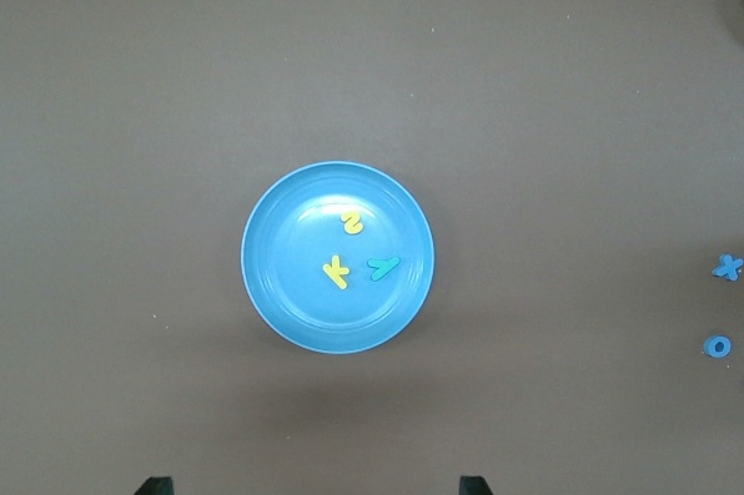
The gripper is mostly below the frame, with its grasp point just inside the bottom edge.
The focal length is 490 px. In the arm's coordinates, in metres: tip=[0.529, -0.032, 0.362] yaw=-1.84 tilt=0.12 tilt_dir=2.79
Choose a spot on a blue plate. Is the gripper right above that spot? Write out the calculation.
Blue plate: at (337, 242)
Where the gripper would land: (341, 294)
Offset right in the image: about -0.003 m
Offset up in the image: about 0.055 m
Image right, in the arm's axes = (cos(yaw), sin(yaw)) = (cos(-1.84), sin(-1.84)) = (-0.266, -0.964)
Image up, in the arm's axes = (-sin(yaw), cos(yaw)) = (0.964, -0.266)
Move = offset right * image right + offset up * image up = -0.003 * (-0.266, -0.964) + 0.055 * (0.964, -0.266) = (0.054, -0.012) m
Target = tip + move = (0.529, -0.032) + (0.054, -0.012) = (0.583, -0.044) m
Length of the move = sqrt(0.054^2 + (-0.012)^2) = 0.055 m
Lined up (within 0.02 m)? 0.055 >= 0.02, so no
